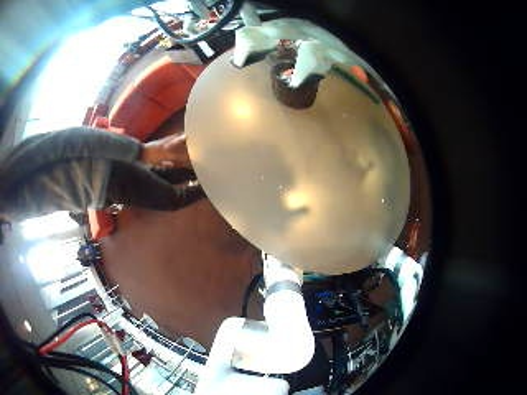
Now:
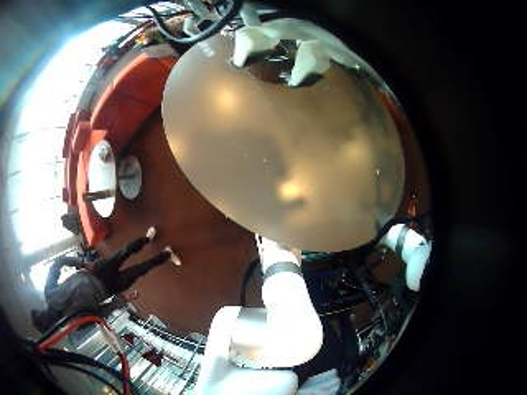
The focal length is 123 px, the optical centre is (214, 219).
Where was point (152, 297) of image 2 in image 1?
[148, 296]
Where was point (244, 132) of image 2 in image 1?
[260, 152]
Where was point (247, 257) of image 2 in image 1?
[250, 270]
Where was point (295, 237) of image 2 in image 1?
[297, 254]
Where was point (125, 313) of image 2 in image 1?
[120, 310]
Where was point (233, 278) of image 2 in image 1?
[231, 288]
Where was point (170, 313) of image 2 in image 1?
[164, 315]
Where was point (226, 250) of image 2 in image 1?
[228, 259]
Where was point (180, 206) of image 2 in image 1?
[188, 211]
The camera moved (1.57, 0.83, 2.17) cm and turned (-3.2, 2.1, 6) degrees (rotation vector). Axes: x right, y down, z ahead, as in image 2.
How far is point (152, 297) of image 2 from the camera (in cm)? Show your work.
Match in image 1: (148, 296)
Lens distortion: too large to triangulate
Depth by eye ≈ 209.4 cm
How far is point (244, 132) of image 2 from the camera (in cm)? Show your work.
Match in image 1: (260, 152)
Lens distortion: too large to triangulate
Depth by eye ≈ 24.4 cm
